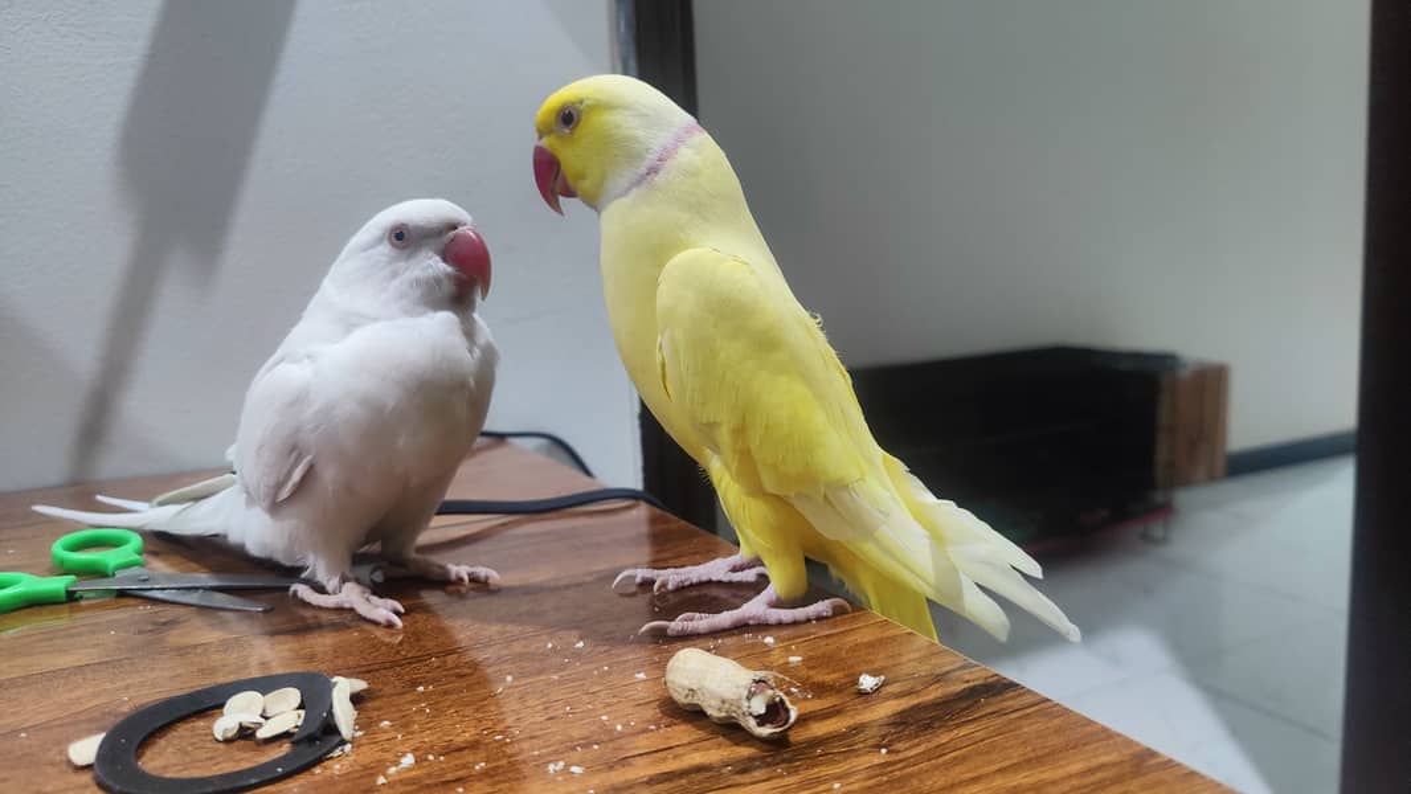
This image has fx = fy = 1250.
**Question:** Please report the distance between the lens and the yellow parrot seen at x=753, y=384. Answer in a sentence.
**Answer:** Seen from the camera, the yellow parrot seen at x=753, y=384 lies at a depth of 38 cm.

